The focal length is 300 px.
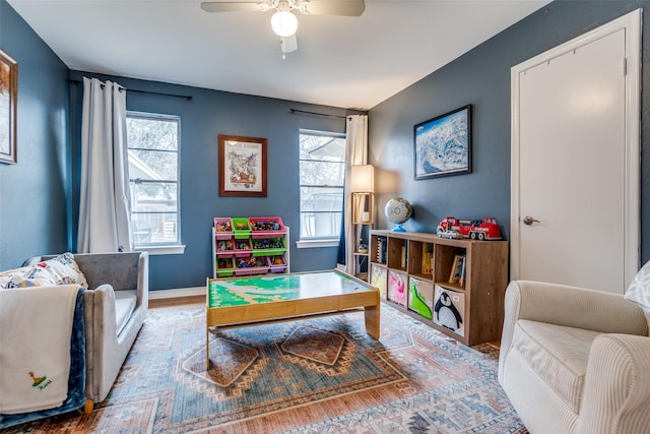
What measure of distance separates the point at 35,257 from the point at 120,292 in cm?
65

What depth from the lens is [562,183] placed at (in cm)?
208

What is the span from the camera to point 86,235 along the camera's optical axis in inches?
119

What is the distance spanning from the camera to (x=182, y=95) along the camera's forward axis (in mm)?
3533

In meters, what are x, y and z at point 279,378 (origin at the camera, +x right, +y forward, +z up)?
(-0.28, 1.81, -0.99)

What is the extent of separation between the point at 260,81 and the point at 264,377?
3.05 metres

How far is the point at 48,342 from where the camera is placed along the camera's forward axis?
1394 millimetres

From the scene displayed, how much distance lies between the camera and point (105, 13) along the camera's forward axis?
7.32ft

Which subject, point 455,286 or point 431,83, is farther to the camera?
point 431,83

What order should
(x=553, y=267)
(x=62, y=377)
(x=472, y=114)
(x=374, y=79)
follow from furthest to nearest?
(x=374, y=79), (x=472, y=114), (x=553, y=267), (x=62, y=377)

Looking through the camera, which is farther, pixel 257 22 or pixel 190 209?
pixel 190 209

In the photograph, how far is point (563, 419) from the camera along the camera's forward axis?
3.58 ft

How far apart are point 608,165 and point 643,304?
0.90 metres

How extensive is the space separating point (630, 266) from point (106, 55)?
4.45 meters

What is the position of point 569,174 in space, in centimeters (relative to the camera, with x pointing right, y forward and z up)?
(168, 204, 29)

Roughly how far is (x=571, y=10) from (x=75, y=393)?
3721 millimetres

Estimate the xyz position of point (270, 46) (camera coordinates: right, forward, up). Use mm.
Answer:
(-492, 2672, 1544)

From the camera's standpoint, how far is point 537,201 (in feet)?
7.27

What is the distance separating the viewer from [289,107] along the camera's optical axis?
4047 millimetres

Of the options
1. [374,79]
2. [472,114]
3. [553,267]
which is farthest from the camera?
[374,79]

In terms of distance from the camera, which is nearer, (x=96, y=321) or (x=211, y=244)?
(x=96, y=321)

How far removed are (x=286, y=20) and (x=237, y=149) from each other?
219cm

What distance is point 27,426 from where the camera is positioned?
1.41m
